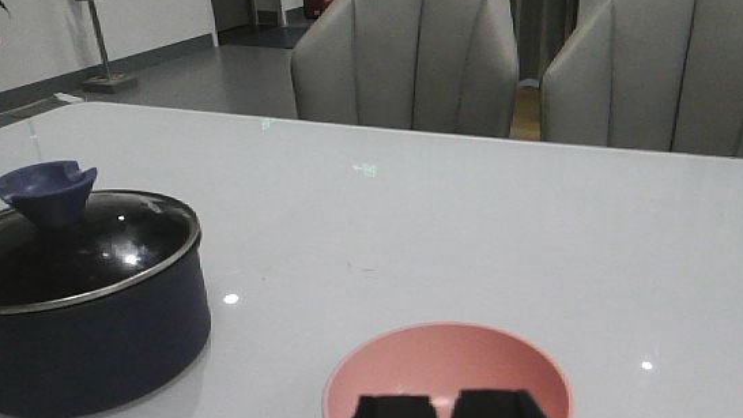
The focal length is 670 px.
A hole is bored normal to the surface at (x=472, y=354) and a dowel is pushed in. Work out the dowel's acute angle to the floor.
22 deg
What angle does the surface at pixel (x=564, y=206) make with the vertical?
90 deg
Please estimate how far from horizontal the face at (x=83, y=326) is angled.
84 deg
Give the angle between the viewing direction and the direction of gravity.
66 deg
